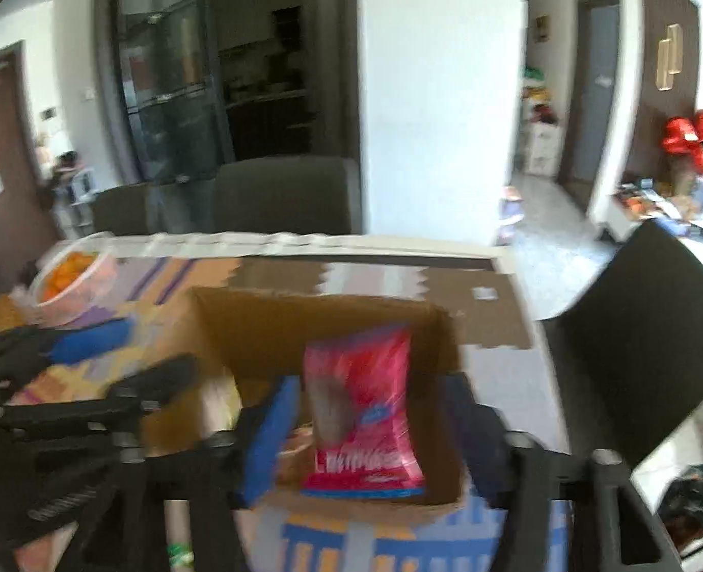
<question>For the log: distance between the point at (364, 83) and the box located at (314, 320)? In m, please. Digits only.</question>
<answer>1.110</answer>
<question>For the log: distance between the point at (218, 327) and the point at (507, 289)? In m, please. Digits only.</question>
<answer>0.417</answer>
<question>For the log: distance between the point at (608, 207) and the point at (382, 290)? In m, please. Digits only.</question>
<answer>2.216</answer>
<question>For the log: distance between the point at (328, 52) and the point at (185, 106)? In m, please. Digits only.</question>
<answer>0.807</answer>
